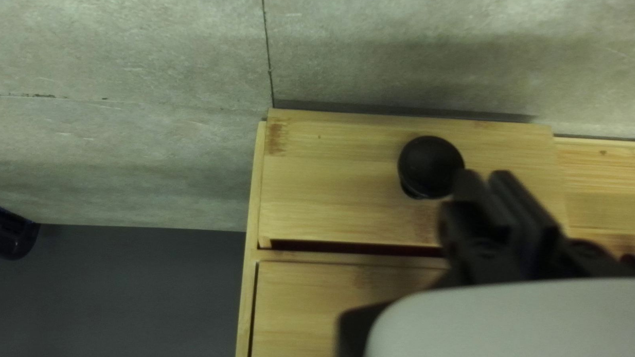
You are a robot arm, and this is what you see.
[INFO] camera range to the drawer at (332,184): 21.9 centimetres.
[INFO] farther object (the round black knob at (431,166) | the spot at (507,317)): The round black knob at (431,166).
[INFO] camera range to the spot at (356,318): 10.2 centimetres.
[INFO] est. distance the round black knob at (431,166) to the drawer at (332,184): 5.0 centimetres.
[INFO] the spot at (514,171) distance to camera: 22.1 centimetres.
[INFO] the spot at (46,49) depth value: 19.9 centimetres.
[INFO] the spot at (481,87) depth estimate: 21.5 centimetres.
